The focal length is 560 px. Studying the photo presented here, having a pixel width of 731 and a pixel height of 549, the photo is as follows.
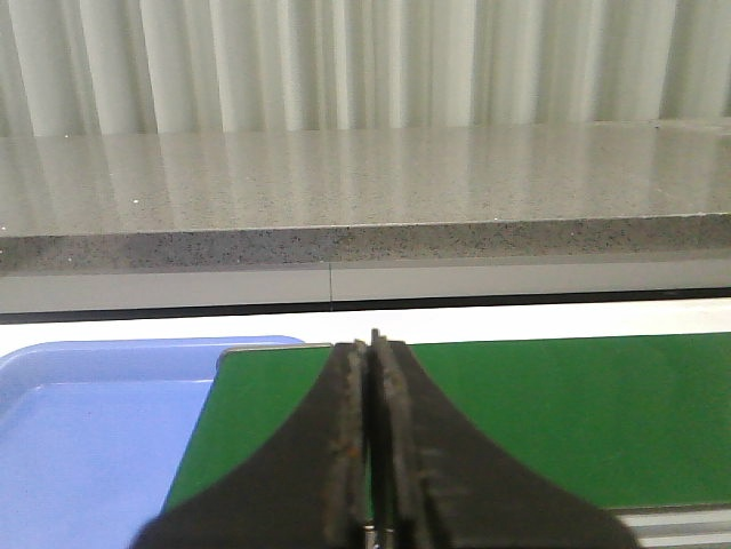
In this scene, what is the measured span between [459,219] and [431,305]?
0.10m

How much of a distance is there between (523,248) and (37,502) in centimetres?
45.2

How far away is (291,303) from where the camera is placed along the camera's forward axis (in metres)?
0.59

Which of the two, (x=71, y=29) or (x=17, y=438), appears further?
(x=71, y=29)

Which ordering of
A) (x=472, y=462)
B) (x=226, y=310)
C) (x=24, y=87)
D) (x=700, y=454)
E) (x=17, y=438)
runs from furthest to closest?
(x=24, y=87) → (x=226, y=310) → (x=17, y=438) → (x=700, y=454) → (x=472, y=462)

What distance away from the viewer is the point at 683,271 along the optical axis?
0.58 meters

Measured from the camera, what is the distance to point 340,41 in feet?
3.37

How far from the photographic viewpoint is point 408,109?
1.07 meters

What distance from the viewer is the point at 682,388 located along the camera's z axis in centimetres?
33.6

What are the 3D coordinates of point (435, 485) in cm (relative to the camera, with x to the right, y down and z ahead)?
(0.8, 2.7, 6.3)

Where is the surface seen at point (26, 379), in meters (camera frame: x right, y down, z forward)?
(-0.279, 0.107, 0.464)

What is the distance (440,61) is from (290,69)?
0.905 feet

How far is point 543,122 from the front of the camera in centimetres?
106.0

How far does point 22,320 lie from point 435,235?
441 mm

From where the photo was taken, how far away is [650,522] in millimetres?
253

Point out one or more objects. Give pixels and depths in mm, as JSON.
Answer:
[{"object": "blue tray", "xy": [93, 400], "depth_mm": 455}]

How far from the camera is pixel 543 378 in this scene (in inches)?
13.83

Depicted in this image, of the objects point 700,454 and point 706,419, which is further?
point 706,419
